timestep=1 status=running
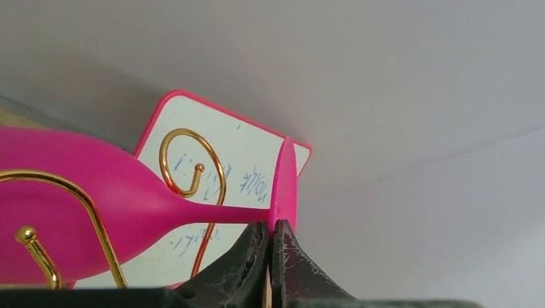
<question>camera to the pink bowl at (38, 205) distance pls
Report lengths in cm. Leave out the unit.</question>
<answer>15.4</answer>
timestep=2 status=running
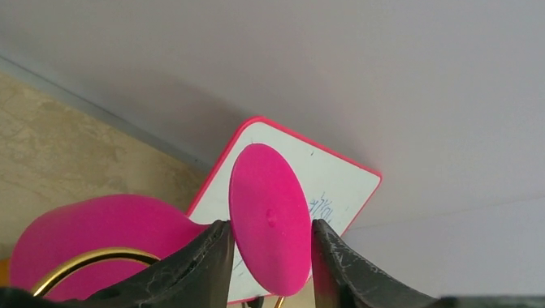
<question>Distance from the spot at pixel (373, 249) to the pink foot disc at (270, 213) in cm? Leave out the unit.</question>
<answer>93.0</answer>
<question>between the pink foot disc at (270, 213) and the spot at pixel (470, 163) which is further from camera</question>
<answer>spot at pixel (470, 163)</answer>
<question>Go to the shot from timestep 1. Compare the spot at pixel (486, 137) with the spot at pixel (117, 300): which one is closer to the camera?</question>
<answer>spot at pixel (117, 300)</answer>
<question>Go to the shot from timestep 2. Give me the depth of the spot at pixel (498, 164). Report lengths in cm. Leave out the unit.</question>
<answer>64.2</answer>
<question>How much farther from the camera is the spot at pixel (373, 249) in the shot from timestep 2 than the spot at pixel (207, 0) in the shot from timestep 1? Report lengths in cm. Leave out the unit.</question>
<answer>62.1</answer>
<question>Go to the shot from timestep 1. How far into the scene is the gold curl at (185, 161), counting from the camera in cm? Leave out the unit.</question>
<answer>44.2</answer>
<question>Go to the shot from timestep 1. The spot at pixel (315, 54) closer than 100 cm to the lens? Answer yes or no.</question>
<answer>yes</answer>
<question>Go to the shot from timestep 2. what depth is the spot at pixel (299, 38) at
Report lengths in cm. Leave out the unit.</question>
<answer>38.1</answer>
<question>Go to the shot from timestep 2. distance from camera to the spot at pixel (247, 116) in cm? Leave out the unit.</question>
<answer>51.7</answer>
